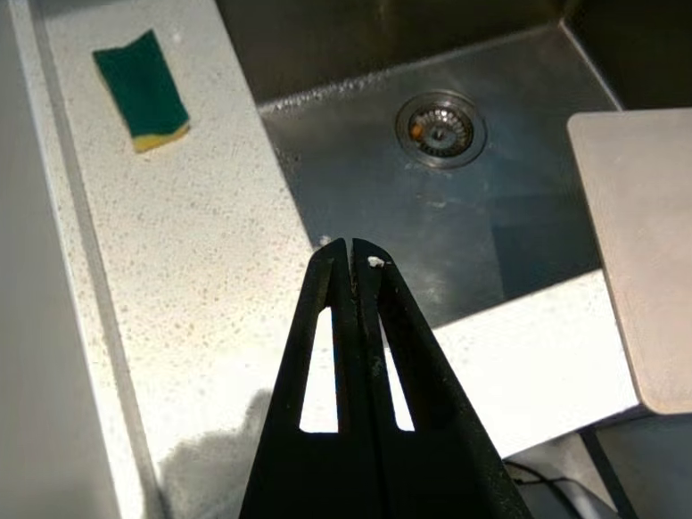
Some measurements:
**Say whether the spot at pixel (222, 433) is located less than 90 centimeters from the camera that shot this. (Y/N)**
Y

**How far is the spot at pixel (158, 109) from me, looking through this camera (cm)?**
46 centimeters

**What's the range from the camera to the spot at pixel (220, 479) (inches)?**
15 inches

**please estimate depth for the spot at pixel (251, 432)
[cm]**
39 centimeters

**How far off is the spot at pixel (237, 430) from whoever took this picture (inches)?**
15 inches

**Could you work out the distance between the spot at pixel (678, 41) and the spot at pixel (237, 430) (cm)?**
66 centimeters

